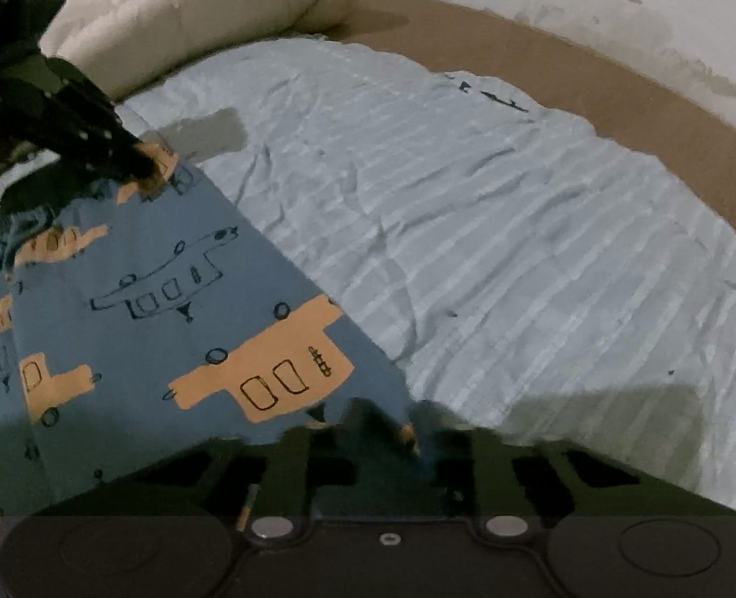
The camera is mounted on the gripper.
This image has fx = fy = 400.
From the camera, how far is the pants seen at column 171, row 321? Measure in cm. 18.3 centimeters
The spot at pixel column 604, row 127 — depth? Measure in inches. 18.2 inches
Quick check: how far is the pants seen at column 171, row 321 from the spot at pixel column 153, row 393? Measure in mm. 42 millimeters
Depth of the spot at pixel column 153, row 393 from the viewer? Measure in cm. 15.3 centimeters
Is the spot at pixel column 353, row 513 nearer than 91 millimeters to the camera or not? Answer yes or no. no
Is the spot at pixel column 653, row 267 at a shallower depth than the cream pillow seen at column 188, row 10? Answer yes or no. yes
